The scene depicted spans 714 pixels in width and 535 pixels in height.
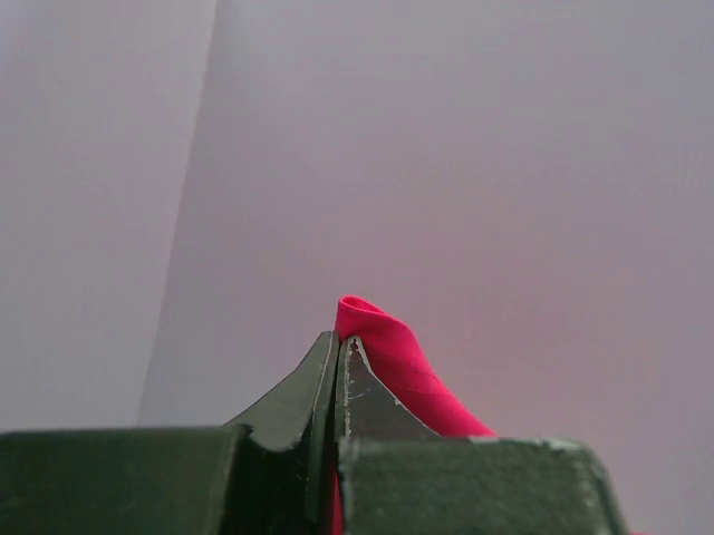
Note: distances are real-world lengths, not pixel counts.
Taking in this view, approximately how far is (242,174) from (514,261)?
0.445m

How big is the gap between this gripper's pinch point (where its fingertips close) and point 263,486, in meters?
0.102

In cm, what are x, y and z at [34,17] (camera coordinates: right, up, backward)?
(-27.4, 21.1, -35.8)

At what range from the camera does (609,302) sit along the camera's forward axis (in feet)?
2.329

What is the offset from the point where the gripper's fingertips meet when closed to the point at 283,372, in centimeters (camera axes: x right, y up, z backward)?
(-13.1, -15.2, -60.5)

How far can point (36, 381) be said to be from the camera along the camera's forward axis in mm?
459

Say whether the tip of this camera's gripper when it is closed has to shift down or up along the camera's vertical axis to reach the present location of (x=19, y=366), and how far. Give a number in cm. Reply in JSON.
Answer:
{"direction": "down", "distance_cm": 7.0}

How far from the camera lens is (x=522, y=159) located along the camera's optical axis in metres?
0.650

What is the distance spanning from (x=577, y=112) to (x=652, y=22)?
0.483 ft

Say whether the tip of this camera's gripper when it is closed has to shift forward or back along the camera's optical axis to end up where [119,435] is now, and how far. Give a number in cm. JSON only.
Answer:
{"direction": "back", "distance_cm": 11.5}

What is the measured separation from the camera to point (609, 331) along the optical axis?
724mm

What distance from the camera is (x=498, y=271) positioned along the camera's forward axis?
2.287 ft

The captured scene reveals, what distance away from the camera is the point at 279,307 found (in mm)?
717

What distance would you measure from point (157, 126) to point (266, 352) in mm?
388

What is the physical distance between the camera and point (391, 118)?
635 millimetres

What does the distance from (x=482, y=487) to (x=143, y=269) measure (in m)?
0.683

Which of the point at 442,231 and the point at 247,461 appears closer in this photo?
the point at 247,461

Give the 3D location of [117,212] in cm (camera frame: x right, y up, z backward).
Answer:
(-30.3, 7.2, -53.0)

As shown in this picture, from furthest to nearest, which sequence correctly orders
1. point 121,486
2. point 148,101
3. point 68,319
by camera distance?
point 148,101 → point 68,319 → point 121,486

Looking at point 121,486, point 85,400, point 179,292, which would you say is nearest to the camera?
point 121,486

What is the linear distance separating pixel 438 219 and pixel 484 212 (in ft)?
0.233

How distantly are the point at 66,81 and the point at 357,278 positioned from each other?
1.459 ft

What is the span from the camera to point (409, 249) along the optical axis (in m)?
0.690

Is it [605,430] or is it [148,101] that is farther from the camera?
[605,430]

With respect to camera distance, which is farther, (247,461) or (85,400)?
(85,400)

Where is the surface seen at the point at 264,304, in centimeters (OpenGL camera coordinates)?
(-16.3, -5.6, -71.6)

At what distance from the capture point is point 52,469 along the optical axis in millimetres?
31
